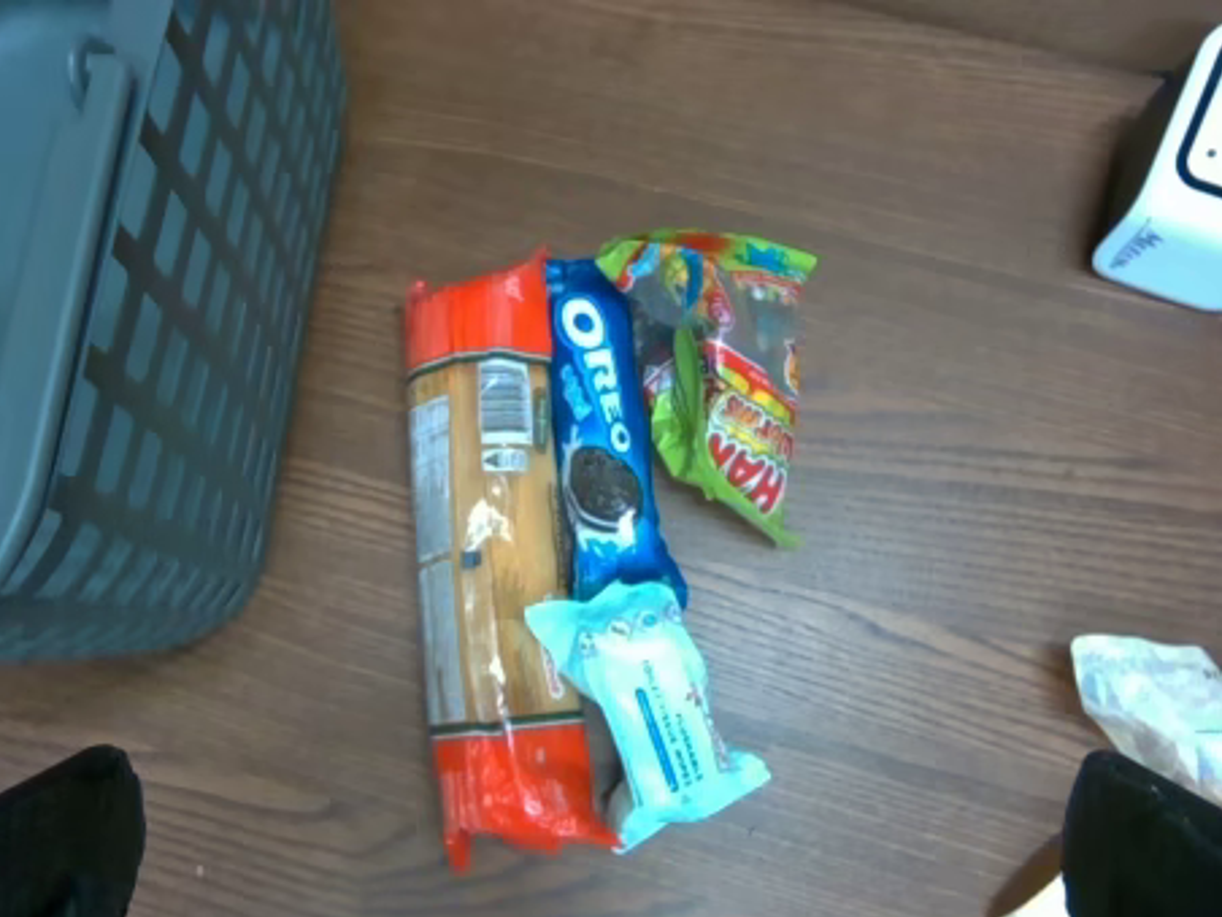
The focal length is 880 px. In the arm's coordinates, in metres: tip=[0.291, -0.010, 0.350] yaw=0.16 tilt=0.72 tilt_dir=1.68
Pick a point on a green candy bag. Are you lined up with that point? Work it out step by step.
Green candy bag: at (712, 285)
Going straight down, the gripper lands at: (558, 746)
Error right in the picture ≈ 0.072 m
Error up in the picture ≈ 0.218 m
Picture right, in the arm's axes = (cos(yaw), sin(yaw)) = (cos(0.16), sin(0.16)) = (0.987, 0.159)
Picture up, in the arm's axes = (-sin(yaw), cos(yaw)) = (-0.159, 0.987)
Move = error right · picture right + error up · picture up = 0.072 · (0.987, 0.159) + 0.218 · (-0.159, 0.987) = (0.036, 0.227) m
Goal = tip + move = (0.291, -0.010) + (0.036, 0.227) = (0.327, 0.217) m
Distance to move = √(0.036² + 0.227²) = 0.230 m
Lined up (within 0.02 m)? 0.230 ≥ 0.02, so no
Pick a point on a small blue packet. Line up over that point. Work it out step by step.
Small blue packet: at (598, 415)
Going straight down, the gripper lands at: (558, 746)
Error right in the picture ≈ 0.018 m
Error up in the picture ≈ 0.162 m
Picture right, in the arm's axes = (cos(yaw), sin(yaw)) = (cos(0.16), sin(0.16)) = (0.987, 0.159)
Picture up, in the arm's axes = (-sin(yaw), cos(yaw)) = (-0.159, 0.987)
Move = error right · picture right + error up · picture up = 0.018 · (0.987, 0.159) + 0.162 · (-0.159, 0.987) = (-0.008, 0.163) m
Goal = tip + move = (0.291, -0.010) + (-0.008, 0.163) = (0.283, 0.153) m
Distance to move = √((-0.008)² + 0.163²) = 0.163 m
Lined up before moving (within 0.02 m)? 0.163 ≥ 0.02, so no
